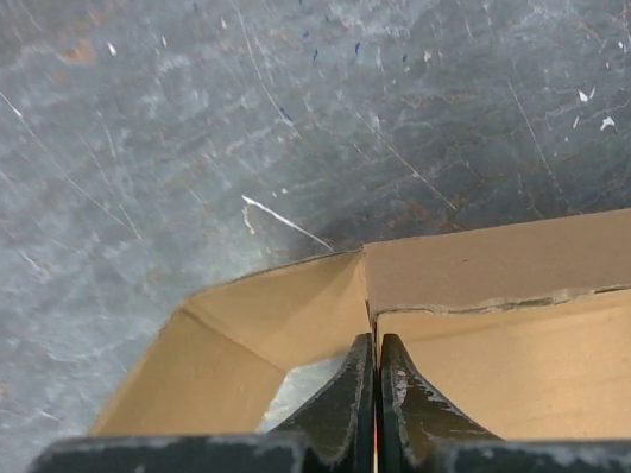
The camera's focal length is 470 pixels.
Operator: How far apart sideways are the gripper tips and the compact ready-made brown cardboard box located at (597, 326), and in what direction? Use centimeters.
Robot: Right 15.7 cm.
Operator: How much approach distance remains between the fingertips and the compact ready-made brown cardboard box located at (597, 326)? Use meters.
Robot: Around 0.106 m.
